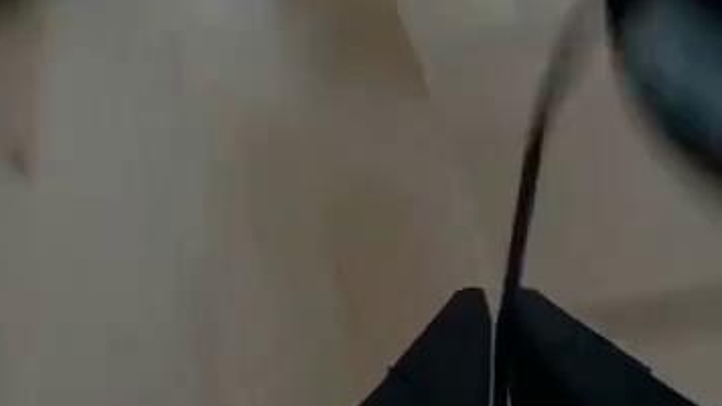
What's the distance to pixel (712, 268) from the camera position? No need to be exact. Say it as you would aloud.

One hundred seventy millimetres.

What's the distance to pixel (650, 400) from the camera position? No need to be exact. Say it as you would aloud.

Sixty-five millimetres.

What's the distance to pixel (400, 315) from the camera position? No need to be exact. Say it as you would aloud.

One hundred seventy-seven millimetres.

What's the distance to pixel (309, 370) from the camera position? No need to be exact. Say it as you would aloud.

One hundred seventy-one millimetres.

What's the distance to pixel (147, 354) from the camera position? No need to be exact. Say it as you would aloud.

One hundred eighty-one millimetres.

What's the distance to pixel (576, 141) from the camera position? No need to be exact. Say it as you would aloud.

Two hundred three millimetres.

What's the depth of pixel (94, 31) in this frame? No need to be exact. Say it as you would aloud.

Two hundred sixty-six millimetres.

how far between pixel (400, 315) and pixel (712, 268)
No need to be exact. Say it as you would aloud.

Eighty-six millimetres.

